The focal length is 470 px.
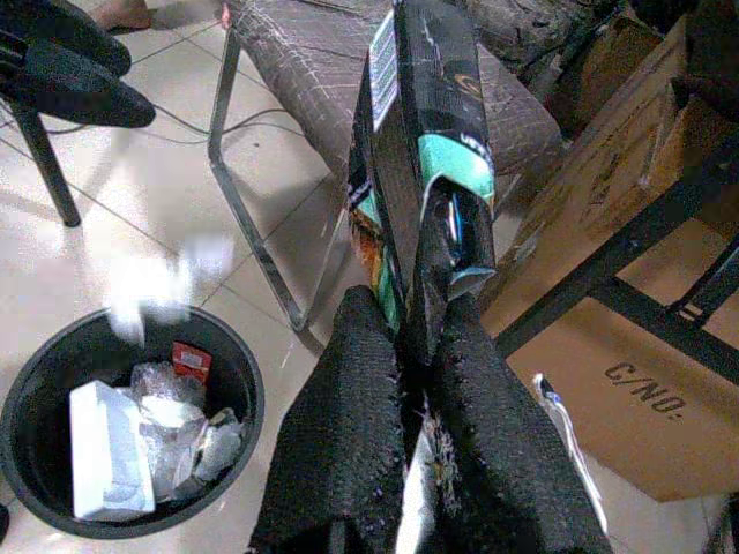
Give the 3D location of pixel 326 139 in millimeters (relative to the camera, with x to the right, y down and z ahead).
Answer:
(-51, -151, 536)

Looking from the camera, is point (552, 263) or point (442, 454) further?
point (552, 263)

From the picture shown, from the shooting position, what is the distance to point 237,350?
1.865ft

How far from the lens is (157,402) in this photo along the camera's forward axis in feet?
1.893

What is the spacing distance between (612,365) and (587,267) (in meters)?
0.317

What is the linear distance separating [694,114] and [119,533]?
0.688m

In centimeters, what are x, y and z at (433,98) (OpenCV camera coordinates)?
(1.2, -3.2, 8.7)

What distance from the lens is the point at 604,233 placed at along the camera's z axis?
0.545 m

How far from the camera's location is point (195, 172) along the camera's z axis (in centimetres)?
89.6

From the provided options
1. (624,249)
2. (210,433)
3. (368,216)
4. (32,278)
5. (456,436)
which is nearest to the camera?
(456,436)

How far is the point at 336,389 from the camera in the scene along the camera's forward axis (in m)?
0.063

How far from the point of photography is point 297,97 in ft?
1.853

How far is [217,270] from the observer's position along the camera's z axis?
2.676ft

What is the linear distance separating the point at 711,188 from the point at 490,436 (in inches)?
15.21

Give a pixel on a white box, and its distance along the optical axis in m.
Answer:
[105, 451], 0.482 m

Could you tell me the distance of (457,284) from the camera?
0.239ft

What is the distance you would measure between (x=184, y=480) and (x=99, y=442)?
0.342 ft

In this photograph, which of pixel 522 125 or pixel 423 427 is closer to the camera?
pixel 423 427
